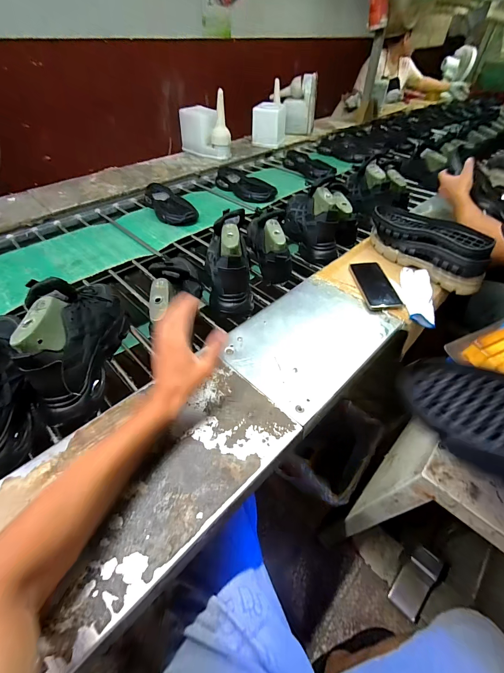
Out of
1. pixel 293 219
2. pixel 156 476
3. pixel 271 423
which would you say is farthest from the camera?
pixel 293 219

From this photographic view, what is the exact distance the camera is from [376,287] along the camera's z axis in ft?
2.213

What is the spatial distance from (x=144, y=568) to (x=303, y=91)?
76.53 inches

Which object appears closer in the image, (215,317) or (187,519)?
(187,519)

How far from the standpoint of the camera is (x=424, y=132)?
1713 millimetres

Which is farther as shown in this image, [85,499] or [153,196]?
[153,196]

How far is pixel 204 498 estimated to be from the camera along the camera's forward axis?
1.261ft

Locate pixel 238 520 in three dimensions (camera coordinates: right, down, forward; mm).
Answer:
(-24, 314, 508)

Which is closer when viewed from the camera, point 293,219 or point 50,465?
point 50,465

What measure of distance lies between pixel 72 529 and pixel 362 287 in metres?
0.655

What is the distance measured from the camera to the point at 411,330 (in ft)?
2.085

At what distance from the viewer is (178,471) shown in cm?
40.8

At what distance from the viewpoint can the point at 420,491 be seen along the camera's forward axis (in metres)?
0.477

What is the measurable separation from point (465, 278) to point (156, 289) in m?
0.664

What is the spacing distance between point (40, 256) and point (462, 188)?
3.964 feet

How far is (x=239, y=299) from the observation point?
2.158ft

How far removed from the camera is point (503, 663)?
0.442 metres

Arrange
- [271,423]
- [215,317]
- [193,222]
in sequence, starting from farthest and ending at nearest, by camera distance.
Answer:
[193,222], [215,317], [271,423]

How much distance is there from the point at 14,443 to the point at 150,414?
0.774 feet

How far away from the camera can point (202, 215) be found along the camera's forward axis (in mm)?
1047

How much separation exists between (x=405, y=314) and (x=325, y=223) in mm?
325

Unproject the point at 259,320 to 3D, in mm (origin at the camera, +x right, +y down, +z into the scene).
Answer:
(16, -33, 623)

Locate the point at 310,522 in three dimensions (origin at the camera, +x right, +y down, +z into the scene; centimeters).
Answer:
(18.3, 58.1, 92.8)
